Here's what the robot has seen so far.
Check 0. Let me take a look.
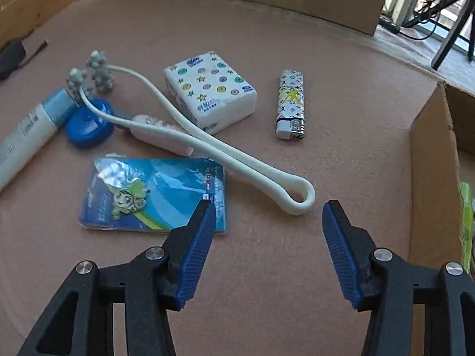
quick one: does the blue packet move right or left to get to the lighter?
right

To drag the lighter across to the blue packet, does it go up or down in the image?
down

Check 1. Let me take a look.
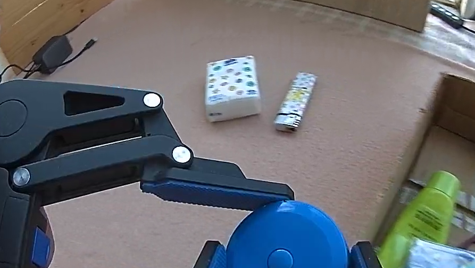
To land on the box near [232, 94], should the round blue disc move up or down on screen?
up

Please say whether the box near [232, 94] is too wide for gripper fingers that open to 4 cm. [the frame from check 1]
yes

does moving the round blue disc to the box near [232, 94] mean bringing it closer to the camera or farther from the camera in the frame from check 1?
farther

